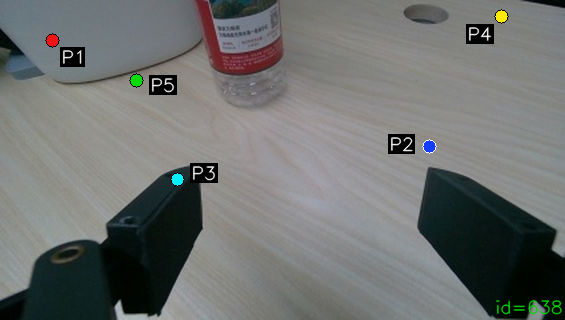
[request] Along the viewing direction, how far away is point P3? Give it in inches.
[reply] 3 in
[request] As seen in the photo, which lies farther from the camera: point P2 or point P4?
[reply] Point P4
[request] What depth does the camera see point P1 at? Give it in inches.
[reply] 10 in
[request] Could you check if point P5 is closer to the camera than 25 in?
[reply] Yes
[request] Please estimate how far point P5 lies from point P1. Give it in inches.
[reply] 3 in
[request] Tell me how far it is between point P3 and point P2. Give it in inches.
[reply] 8 in
